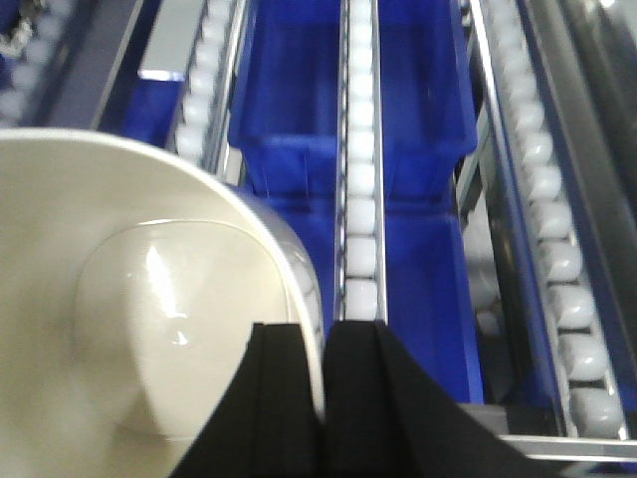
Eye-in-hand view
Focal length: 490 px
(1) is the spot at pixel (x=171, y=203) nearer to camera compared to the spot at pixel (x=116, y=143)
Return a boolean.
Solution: False
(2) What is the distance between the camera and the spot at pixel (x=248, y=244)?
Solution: 7.4 inches
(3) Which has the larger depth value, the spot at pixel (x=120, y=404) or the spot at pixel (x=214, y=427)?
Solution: The spot at pixel (x=120, y=404)
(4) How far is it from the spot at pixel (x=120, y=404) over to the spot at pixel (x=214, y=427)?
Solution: 5.0 inches
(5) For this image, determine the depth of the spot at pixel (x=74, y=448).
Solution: 6.9 inches
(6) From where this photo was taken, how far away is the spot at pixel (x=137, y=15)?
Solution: 19.3 inches
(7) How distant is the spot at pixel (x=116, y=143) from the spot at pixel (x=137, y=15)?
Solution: 16.7 inches
